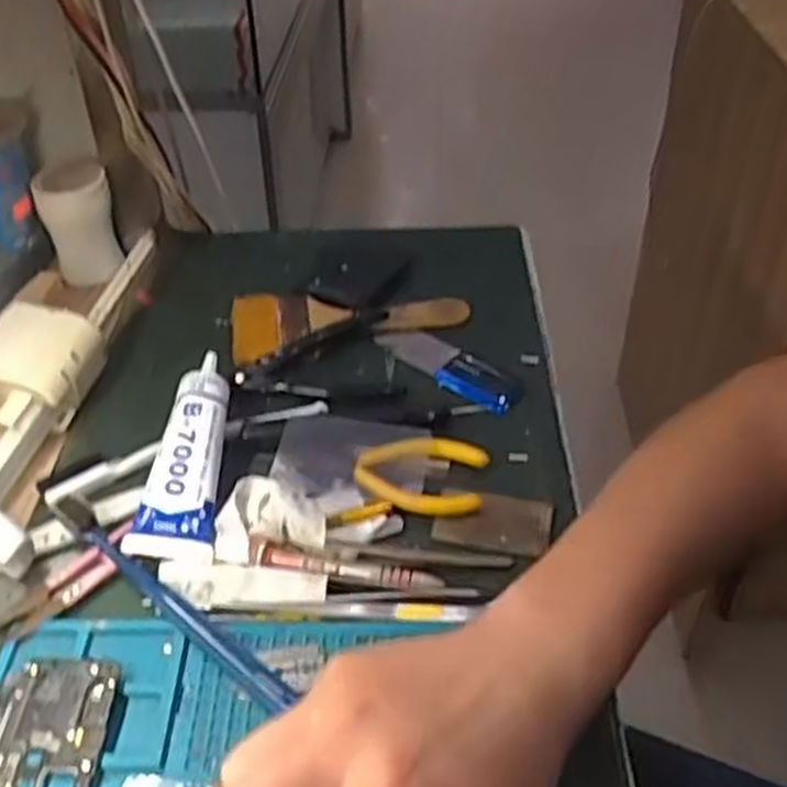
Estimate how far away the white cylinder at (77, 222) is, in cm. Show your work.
Opposite edges: (64, 161), (96, 285)
True span parallel to the image plane ≈ 9.8 cm
Span in pixels = √((96 − 64)² + (285 − 161)²) = 128 px
Focal length ≈ 840 px
Depth = focal length × true span ÷ span in pixels = 840 × 9.8 ÷ 128 = 64.3 cm
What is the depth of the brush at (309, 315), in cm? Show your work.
Opposite edges: (229, 350), (468, 304)
True span parallel to the image plane ≈ 16.8 cm
Span in pixels = √((468 − 229)² + (350 − 304)²) = 243 px
Depth = focal length × true span ÷ span in pixels = 840 × 16.8 ÷ 243 = 58.1 cm
